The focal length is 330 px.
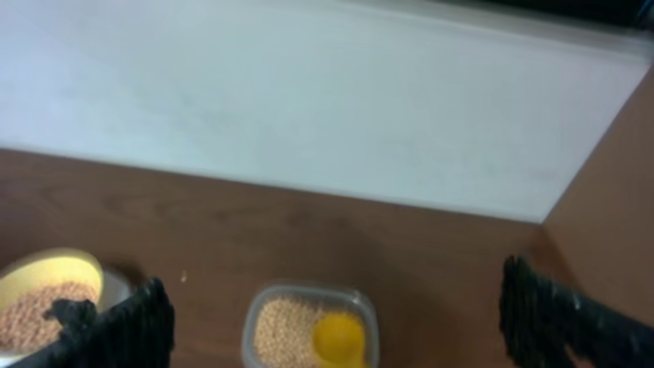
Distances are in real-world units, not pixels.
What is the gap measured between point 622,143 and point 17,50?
3.340 feet

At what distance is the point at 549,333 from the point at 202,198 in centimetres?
61.9

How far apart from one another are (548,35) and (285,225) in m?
0.526

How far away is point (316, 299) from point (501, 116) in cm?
44.2

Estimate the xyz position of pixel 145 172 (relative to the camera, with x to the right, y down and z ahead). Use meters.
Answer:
(-0.357, -0.020, 0.661)

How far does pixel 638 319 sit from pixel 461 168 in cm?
35.0

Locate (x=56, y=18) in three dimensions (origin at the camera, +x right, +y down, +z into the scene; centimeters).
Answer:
(-40.6, -24.8, 50.0)

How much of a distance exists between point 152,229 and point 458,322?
0.518 m

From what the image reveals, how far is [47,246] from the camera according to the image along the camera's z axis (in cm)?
50.2

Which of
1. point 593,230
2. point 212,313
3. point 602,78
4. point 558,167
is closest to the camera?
point 212,313

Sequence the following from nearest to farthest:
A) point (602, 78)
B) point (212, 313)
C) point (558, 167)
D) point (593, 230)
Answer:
point (212, 313), point (602, 78), point (593, 230), point (558, 167)

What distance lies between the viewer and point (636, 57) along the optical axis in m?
0.517

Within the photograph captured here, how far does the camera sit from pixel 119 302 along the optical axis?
41.7cm

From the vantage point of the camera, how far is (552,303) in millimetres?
73

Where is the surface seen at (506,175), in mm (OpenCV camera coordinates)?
(364, -14, 659)

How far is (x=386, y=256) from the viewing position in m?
0.592

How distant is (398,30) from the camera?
49.7 centimetres

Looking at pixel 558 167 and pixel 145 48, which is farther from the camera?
pixel 558 167

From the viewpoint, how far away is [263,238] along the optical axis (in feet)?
1.900

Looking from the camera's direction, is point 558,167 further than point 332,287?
Yes

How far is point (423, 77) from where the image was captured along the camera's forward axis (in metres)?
0.540

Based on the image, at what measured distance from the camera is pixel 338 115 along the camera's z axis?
1.924 feet

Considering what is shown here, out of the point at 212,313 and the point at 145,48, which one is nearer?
the point at 212,313
